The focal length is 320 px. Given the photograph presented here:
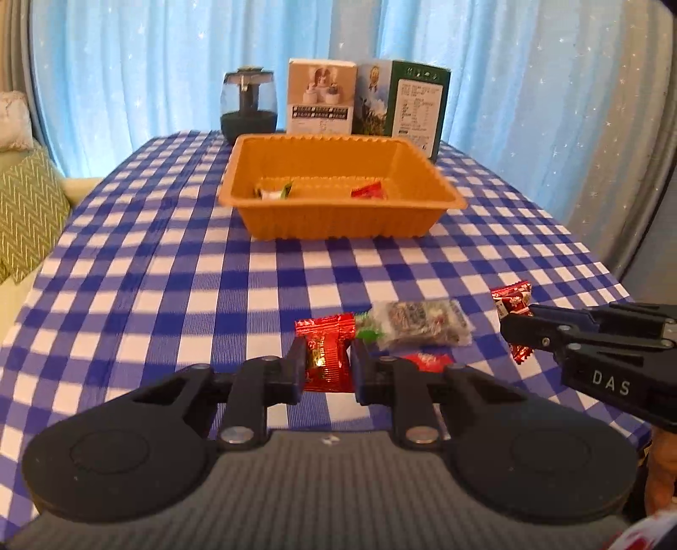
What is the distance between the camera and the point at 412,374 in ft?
0.295

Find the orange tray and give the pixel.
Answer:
(339, 220)

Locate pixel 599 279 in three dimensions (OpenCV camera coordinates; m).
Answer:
(0.407, 0.018, 0.348)

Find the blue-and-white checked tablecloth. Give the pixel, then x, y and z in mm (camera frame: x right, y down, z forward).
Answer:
(169, 296), at (-153, 27, 273)

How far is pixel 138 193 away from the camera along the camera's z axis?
425 mm

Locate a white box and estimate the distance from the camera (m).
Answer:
(322, 95), 0.557 m

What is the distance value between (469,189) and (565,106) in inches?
25.95

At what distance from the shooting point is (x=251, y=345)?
243 mm

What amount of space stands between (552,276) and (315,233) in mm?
317

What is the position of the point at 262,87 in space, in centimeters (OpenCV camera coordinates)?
(-14.6, -39.0, 59.5)

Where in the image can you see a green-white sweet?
(273,193)

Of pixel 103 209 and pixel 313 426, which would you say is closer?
pixel 313 426

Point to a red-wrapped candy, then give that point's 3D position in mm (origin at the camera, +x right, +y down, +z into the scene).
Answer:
(325, 360), at (-2, 40, 133)

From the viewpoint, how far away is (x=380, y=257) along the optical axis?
0.349 meters

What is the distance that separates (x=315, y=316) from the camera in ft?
0.898

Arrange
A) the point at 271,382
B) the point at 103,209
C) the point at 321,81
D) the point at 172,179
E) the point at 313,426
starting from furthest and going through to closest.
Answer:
the point at 321,81, the point at 172,179, the point at 103,209, the point at 313,426, the point at 271,382

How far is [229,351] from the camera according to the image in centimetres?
23.5

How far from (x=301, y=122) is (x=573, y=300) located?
1.857ft

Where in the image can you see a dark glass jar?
(249, 104)

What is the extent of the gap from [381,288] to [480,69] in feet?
2.800

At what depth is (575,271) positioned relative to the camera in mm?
358

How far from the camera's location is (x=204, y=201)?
415mm

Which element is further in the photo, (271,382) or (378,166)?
(378,166)
